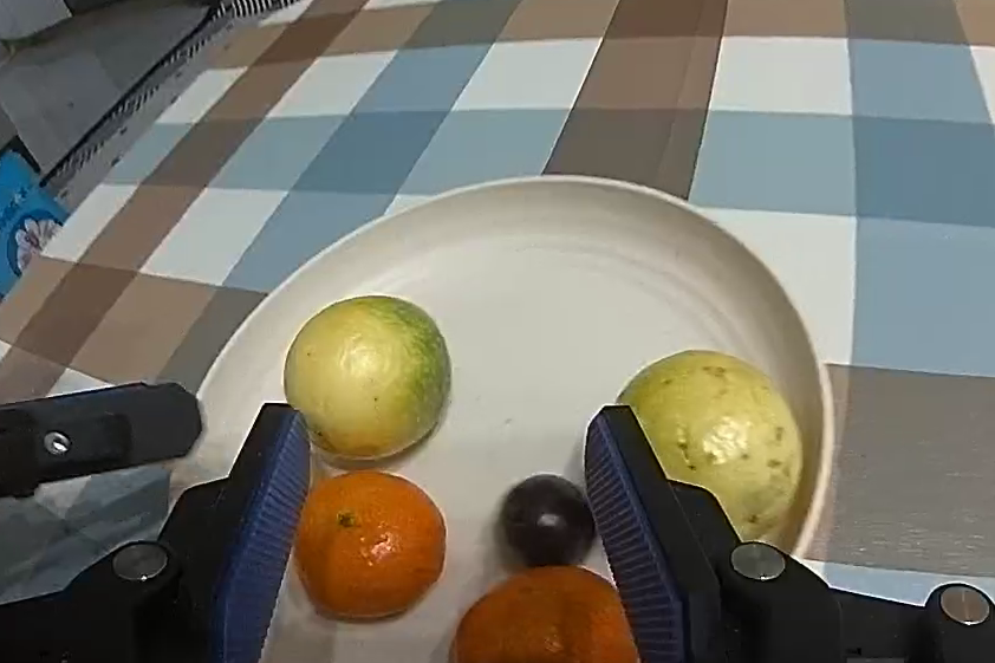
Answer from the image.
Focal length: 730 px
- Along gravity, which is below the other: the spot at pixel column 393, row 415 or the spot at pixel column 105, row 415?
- the spot at pixel column 393, row 415
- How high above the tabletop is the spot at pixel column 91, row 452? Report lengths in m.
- approx. 0.087 meters
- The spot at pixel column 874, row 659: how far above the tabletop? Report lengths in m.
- approx. 0.102 meters
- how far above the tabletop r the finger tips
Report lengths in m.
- approx. 0.081 meters
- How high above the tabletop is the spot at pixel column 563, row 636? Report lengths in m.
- approx. 0.038 meters
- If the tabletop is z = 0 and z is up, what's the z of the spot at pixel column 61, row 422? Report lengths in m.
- approx. 0.097 meters
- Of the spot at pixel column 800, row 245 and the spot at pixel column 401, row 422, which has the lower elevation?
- the spot at pixel column 800, row 245
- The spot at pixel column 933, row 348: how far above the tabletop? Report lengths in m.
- approx. 0.000 meters
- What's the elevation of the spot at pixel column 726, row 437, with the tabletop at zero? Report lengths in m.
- approx. 0.050 meters
